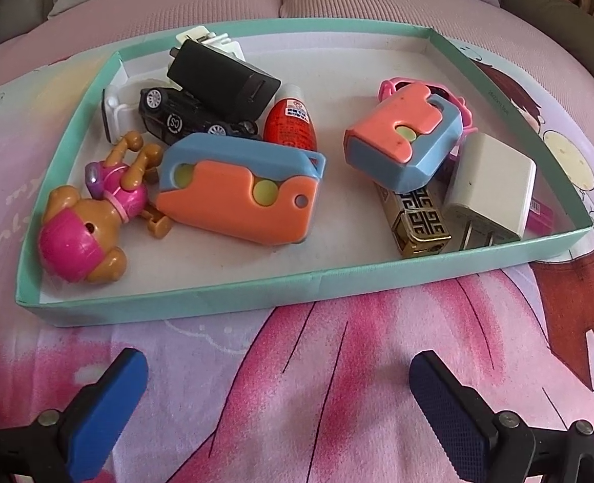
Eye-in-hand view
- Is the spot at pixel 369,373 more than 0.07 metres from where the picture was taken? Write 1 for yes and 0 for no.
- 1
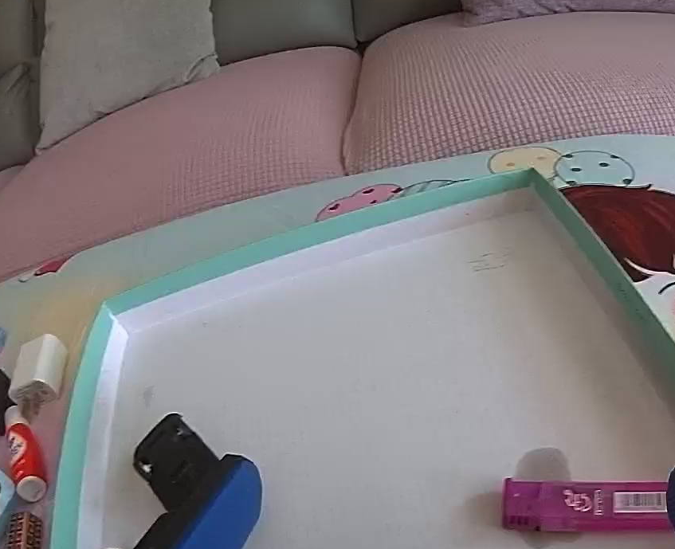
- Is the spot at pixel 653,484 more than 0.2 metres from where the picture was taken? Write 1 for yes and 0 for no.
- 0
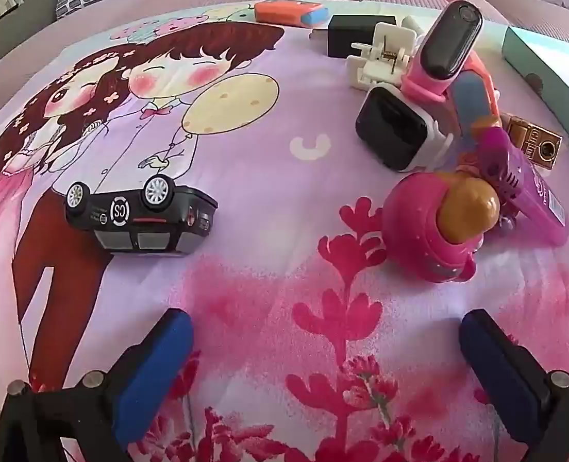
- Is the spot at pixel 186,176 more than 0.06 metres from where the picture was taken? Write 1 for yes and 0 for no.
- 1
